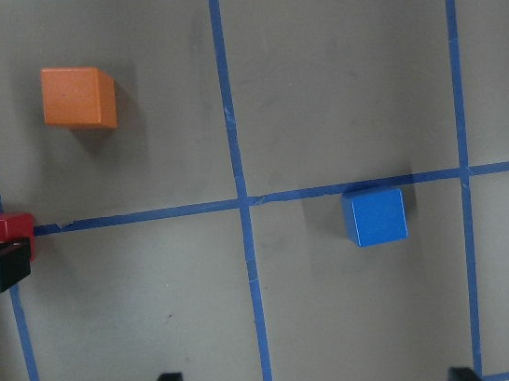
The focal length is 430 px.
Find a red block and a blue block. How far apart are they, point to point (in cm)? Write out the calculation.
Red block: pixel (0, 227), depth ≈ 38.8 cm
Blue block: pixel (373, 211), depth ≈ 40.8 cm
Gap in the image plane ≈ 34.1 cm
Depth gap = 40.8 − 38.8 = 2.0 cm
Total distance = √(gap in the image plane² + depth gap²) = √(34.1² + 2.0²) = 34.2 cm
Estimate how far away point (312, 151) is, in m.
0.446
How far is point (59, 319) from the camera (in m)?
0.451
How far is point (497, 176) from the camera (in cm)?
46.2
